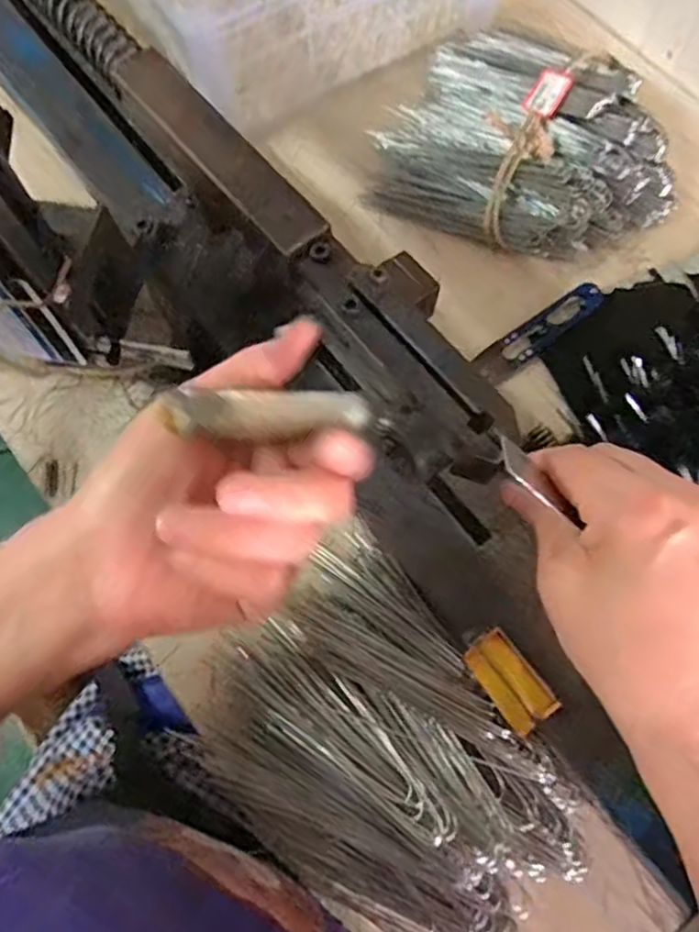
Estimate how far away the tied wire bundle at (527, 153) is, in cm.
49.8
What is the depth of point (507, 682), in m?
0.361
